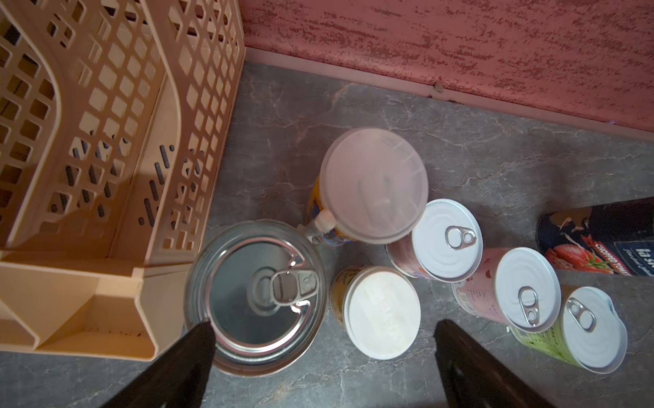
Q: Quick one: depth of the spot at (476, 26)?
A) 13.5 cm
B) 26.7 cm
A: B)
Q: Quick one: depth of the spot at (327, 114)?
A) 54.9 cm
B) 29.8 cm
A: B)
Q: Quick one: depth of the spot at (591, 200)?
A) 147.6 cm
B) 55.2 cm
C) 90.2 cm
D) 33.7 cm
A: D)
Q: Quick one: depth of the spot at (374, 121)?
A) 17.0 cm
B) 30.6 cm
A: B)
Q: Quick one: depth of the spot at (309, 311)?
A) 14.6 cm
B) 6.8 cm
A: A)
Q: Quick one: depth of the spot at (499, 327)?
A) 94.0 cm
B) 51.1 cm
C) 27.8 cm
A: C)
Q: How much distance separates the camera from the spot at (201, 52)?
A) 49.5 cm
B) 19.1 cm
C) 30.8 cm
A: B)
